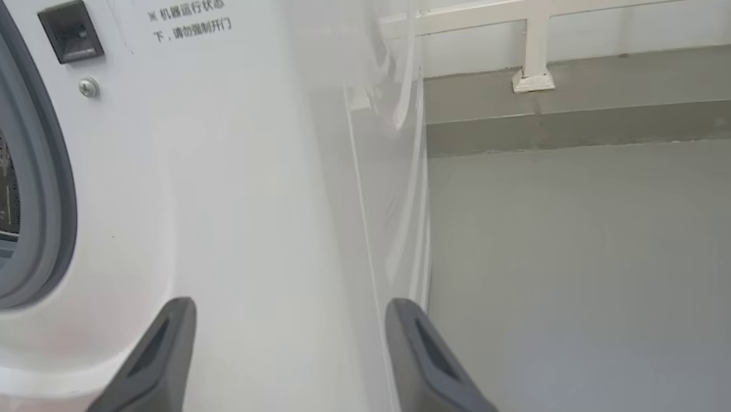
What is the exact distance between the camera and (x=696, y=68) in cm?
91.2

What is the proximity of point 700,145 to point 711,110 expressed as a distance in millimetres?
54

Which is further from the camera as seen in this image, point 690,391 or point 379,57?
point 690,391

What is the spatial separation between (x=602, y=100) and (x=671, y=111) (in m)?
0.10

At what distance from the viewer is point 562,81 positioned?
94.9 cm

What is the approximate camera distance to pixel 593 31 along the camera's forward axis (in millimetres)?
961

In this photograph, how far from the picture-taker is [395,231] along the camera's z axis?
0.34 meters

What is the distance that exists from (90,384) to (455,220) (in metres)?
0.58

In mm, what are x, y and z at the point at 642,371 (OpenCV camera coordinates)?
(276, 167, 522)

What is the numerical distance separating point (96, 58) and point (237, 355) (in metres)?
0.15

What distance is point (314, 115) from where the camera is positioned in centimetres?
16.4

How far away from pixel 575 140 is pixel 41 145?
83.6 cm

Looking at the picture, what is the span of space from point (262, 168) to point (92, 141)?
8.9 centimetres

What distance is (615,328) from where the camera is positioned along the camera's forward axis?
1.875 ft

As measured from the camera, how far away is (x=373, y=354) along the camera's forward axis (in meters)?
0.25

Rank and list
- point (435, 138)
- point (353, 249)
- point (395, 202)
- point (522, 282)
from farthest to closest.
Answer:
point (435, 138) → point (522, 282) → point (395, 202) → point (353, 249)

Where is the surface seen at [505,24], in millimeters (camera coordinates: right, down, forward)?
(244, -320, 925)

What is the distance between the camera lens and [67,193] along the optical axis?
22.0 cm

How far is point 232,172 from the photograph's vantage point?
0.17 m

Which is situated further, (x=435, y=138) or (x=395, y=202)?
(x=435, y=138)

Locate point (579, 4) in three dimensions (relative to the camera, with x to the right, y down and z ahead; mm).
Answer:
(337, -322, 850)

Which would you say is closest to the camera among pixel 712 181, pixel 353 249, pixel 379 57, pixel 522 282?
pixel 353 249

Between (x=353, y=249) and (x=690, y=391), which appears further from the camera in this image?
(x=690, y=391)
